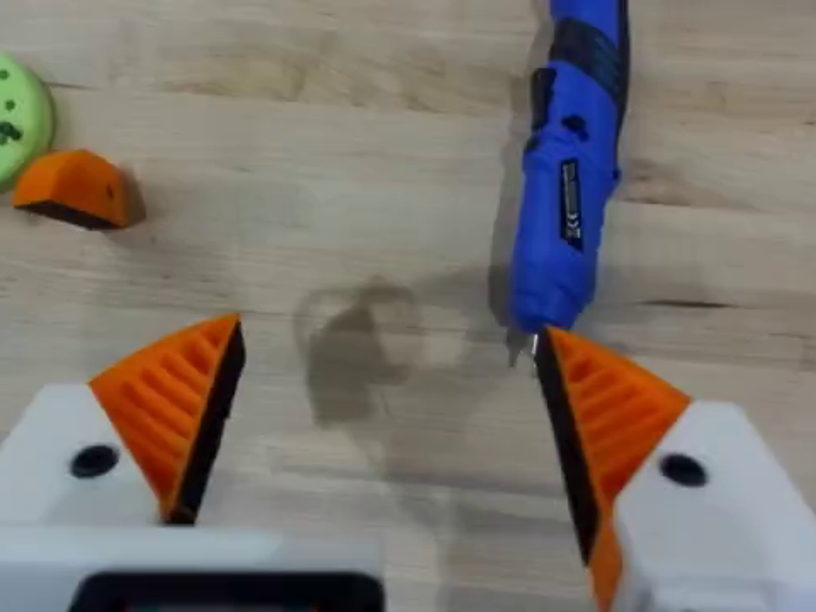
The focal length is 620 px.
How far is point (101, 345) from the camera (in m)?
0.388
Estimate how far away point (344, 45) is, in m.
0.386
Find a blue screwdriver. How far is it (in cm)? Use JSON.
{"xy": [580, 84], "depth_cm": 34.2}
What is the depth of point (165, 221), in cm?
38.8
